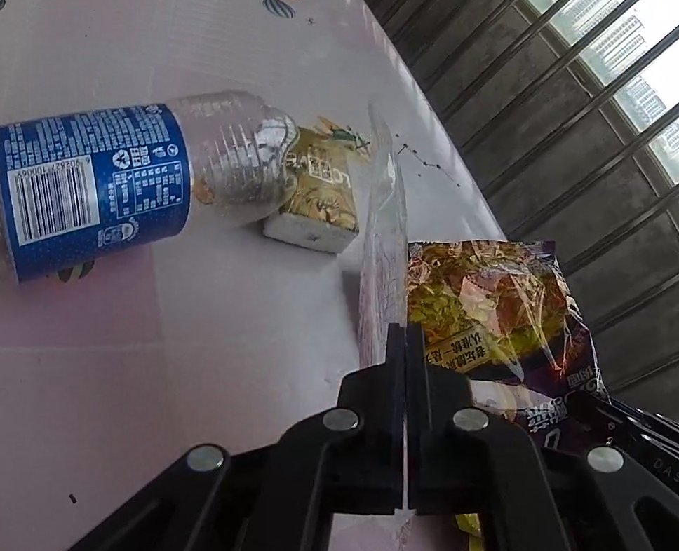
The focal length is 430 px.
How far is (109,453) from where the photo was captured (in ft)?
0.469

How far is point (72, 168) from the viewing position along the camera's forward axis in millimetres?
124

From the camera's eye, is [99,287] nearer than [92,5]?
Yes

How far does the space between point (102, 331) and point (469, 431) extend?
15.6 cm

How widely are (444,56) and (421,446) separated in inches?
55.05

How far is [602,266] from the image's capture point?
92.0 cm

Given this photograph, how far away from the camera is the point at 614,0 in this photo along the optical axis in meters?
0.734

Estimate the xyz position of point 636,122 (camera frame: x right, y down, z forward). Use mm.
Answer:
(652, -332, 743)

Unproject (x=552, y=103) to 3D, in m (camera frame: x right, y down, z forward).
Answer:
(0.536, -0.436, 0.935)

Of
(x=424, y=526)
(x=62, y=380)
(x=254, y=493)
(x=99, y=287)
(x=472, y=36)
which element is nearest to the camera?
(x=254, y=493)

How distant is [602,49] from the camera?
786 mm

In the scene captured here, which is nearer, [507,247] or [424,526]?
[424,526]

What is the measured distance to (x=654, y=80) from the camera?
2.243 feet

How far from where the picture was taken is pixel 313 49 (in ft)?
1.251

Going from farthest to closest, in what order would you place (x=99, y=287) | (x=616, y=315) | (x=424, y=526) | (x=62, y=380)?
(x=616, y=315), (x=424, y=526), (x=99, y=287), (x=62, y=380)

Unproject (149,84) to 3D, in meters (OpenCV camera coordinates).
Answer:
(-0.130, -0.120, 0.244)

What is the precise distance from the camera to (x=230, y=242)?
0.227m

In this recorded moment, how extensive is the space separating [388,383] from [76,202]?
117mm

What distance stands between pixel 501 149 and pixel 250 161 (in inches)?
41.47

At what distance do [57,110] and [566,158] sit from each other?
3.379ft

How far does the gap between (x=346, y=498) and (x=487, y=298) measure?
0.220 metres

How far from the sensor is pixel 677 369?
0.748 metres

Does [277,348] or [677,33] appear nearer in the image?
[277,348]
